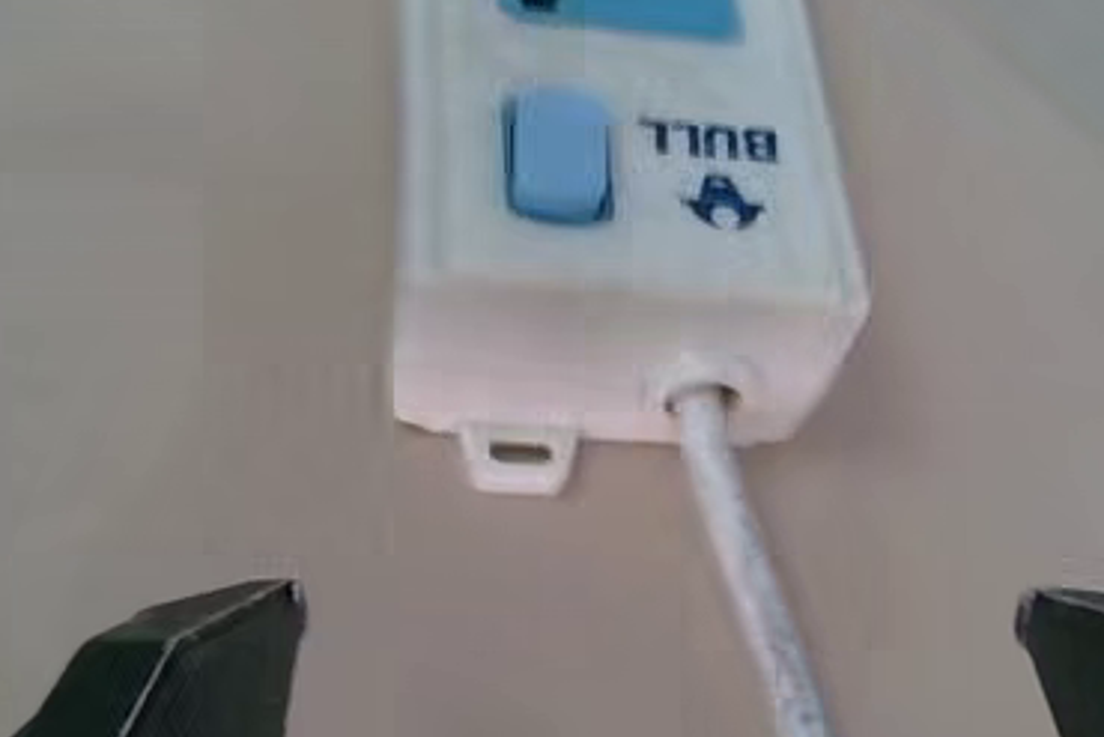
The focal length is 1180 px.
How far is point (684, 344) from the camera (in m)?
0.157
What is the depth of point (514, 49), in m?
0.162
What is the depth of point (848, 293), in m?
0.155
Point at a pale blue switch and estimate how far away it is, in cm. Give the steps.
Location: (556, 126)
Opposite edges: (505, 156), (610, 156)
Apparent size = 610 - 505 = 105 px
True size ≈ 1.4 cm
Distance from the camera = focal length × true size / apparent size = 1180 × 1.4 / 105 = 15.7 cm
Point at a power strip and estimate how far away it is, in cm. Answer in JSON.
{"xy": [628, 237], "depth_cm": 15.1}
